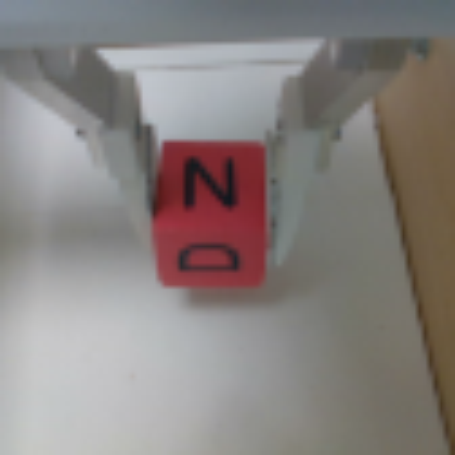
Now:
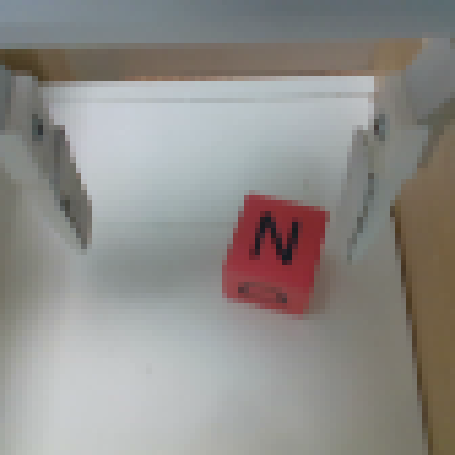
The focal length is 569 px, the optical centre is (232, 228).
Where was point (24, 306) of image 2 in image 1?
out of view
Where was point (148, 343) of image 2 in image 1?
[129, 343]
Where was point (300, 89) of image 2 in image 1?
[277, 54]
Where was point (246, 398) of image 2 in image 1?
[242, 395]
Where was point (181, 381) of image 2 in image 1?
[169, 382]
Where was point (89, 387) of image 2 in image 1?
[65, 396]
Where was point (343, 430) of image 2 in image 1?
[351, 423]
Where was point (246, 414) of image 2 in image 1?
[243, 413]
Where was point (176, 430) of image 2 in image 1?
[166, 437]
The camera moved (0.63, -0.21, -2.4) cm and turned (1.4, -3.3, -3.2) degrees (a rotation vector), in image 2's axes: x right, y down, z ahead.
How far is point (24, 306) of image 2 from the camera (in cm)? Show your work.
Match in image 1: out of view, so can't triangulate
Depth ≈ 24.6 cm
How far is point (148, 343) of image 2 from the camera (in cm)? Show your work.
Match in image 1: (129, 343)
Lens distortion: small
Corrected for the turn = (129, 343) rotated by (-1.4, 3.3, 3.2) degrees = (155, 351)
Disparity in y = 351 - 343 = 8 px, too small to triangulate
Depth ≈ 23.7 cm
